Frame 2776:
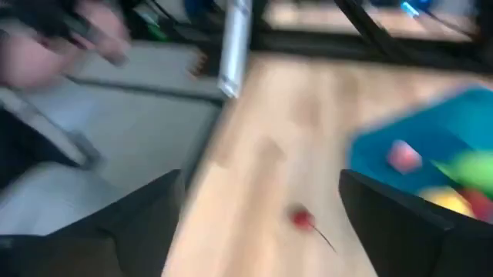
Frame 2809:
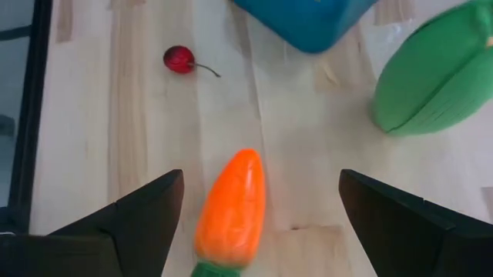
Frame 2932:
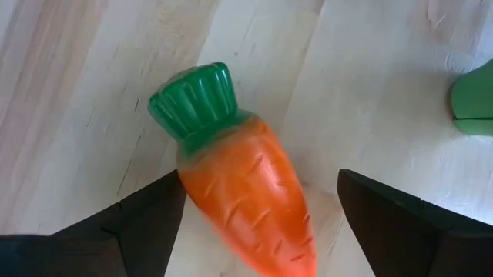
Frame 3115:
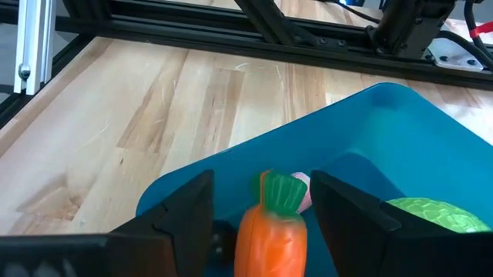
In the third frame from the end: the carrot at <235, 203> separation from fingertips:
4.1 cm.
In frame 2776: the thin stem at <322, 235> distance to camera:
26.0 cm.
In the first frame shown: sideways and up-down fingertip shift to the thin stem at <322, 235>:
Right: 7.0 cm / down: 13.1 cm.
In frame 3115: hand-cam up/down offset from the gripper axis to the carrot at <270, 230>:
Down: 3.1 cm.
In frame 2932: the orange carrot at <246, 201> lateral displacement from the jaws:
Left: 1.0 cm.
